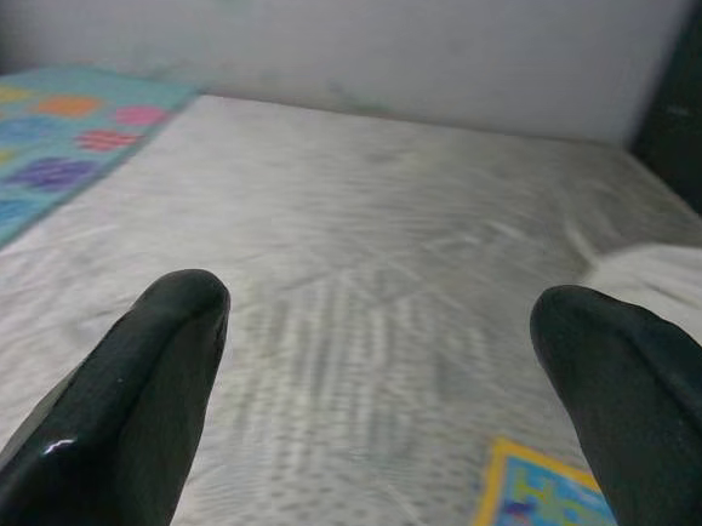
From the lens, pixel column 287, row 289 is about 728 millimeters away.
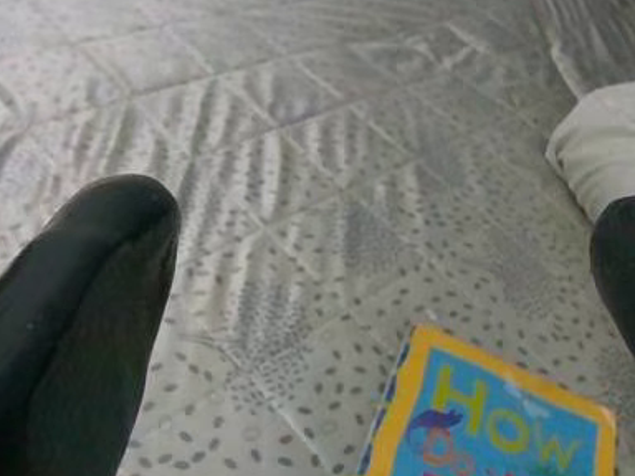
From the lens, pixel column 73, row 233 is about 80 millimeters away.
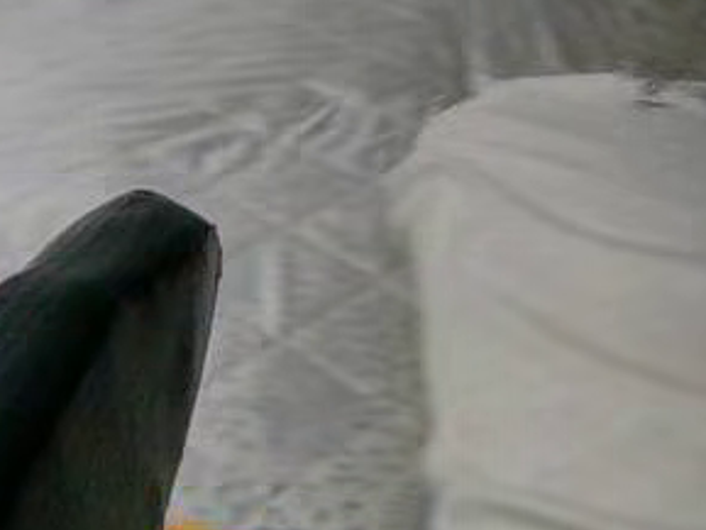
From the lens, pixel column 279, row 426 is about 649 millimeters away.
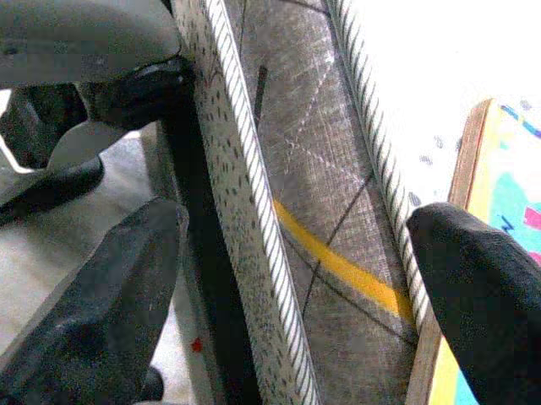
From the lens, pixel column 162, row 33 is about 227 millimeters away.
